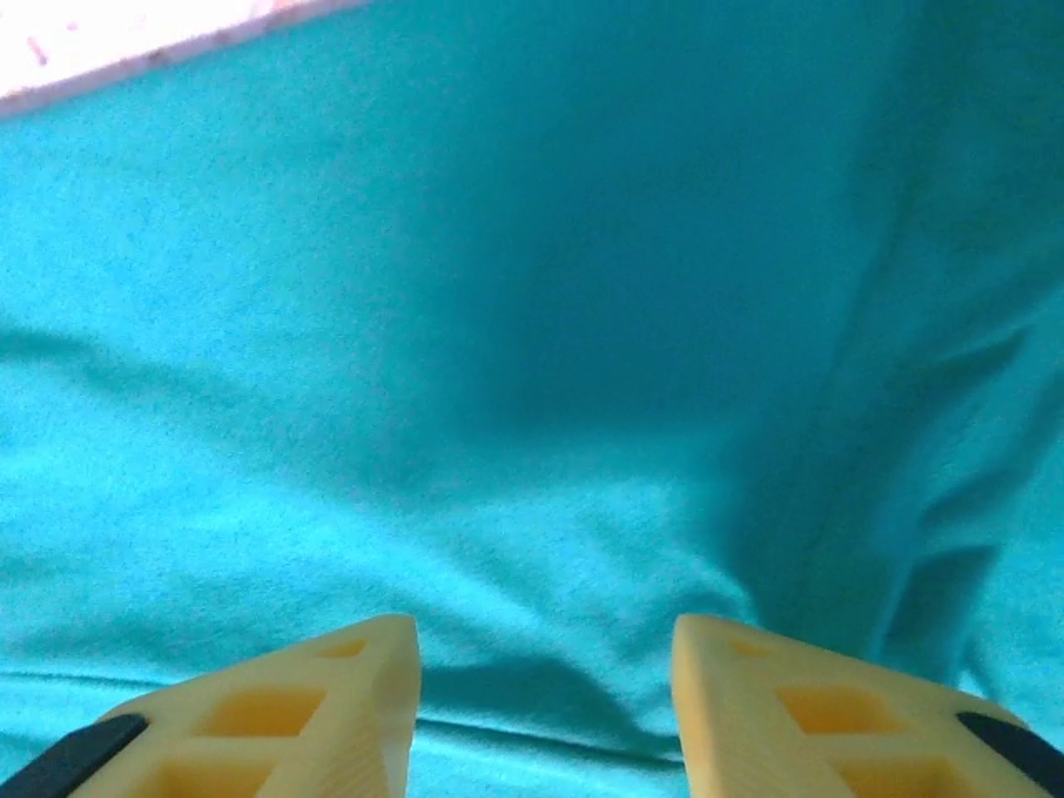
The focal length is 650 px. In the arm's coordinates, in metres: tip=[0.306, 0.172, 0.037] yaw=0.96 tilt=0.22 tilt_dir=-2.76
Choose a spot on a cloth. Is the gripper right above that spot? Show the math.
Cloth: pixel (541, 328)
Where the gripper would land: (568, 554)
Error right in the picture ~ -0.004 m
Error up in the picture ~ 0.041 m
Picture right, in the arm's axes = (cos(yaw), sin(yaw)) = (cos(0.96), sin(0.96)) = (0.574, 0.819)
Picture up, in the arm's axes = (-sin(yaw), cos(yaw)) = (-0.819, 0.574)
Move = error right * picture right + error up * picture up = -0.004 * (0.574, 0.819) + 0.041 * (-0.819, 0.574) = (-0.036, 0.020) m
Goal = tip + move = (0.306, 0.172) + (-0.036, 0.020) = (0.270, 0.192) m
Length of the move = sqrt((-0.036)**2 + 0.020**2) = 0.041 m
Lined up (within 0.02 m)? 0.041 >= 0.02, so no
